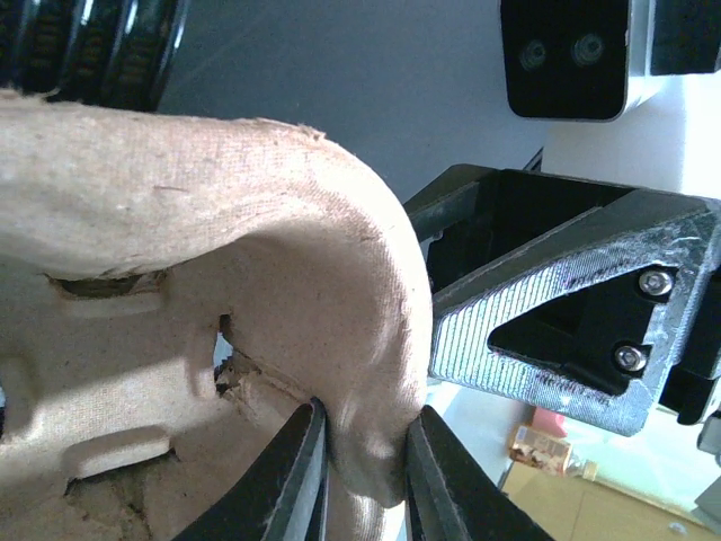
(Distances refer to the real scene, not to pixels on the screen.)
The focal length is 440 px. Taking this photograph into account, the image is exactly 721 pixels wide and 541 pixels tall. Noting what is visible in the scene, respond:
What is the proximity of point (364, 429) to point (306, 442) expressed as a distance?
1.4cm

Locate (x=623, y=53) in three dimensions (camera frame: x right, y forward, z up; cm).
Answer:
(7.6, 12.7, 6.4)

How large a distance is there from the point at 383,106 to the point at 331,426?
8.55 inches

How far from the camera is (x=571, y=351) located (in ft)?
0.428

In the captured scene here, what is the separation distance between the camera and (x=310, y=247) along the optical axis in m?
0.082

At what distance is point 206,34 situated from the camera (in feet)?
0.529

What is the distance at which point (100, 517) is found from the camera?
0.100 meters

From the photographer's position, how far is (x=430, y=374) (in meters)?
0.092

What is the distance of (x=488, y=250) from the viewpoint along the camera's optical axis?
163 mm

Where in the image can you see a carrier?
(339, 293)

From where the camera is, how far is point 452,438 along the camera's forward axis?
7.3cm

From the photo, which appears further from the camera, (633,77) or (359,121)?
(359,121)

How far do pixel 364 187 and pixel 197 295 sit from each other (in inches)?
2.55

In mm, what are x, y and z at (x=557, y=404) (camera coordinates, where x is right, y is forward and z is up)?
(48, 108, -32)

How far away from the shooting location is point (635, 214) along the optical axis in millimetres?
106

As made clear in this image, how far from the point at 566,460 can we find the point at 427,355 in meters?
0.780

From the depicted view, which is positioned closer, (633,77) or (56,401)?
(56,401)

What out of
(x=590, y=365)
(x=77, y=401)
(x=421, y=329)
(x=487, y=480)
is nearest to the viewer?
(x=487, y=480)
